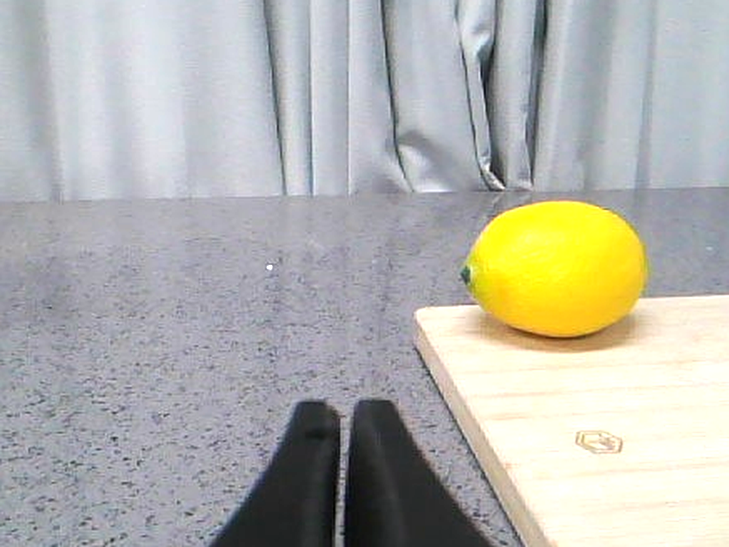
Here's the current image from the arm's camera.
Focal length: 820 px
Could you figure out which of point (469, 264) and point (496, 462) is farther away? Point (469, 264), it's more distant.
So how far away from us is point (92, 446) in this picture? That's 343mm.
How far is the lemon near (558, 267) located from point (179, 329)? The distance is about 210mm.
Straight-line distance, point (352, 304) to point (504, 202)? Roughly 281mm.
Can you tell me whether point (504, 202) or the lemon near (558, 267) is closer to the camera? The lemon near (558, 267) sits closer.
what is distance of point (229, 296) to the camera 506mm, roughly.
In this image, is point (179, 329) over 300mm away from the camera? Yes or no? Yes.
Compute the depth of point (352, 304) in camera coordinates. 494mm from the camera.
